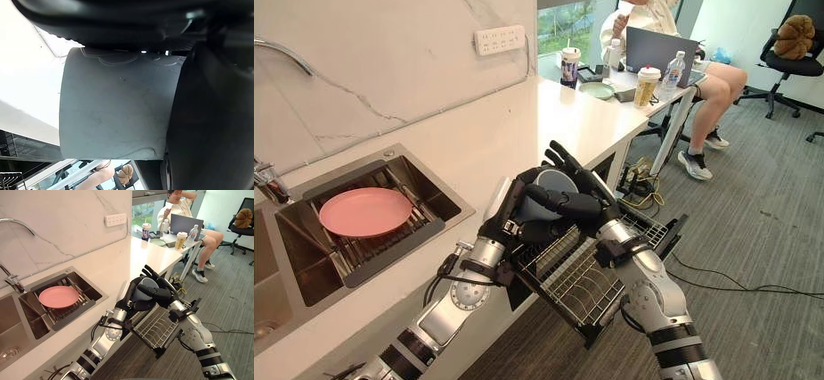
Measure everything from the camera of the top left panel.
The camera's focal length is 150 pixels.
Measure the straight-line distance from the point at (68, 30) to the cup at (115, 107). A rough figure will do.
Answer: 4 centimetres
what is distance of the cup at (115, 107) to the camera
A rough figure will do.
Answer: 7 centimetres
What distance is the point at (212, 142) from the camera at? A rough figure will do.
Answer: 5 centimetres
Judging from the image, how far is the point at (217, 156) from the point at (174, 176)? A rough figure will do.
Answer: 3 centimetres
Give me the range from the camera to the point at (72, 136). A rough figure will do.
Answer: 8 centimetres
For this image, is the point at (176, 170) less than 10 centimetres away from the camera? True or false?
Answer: true
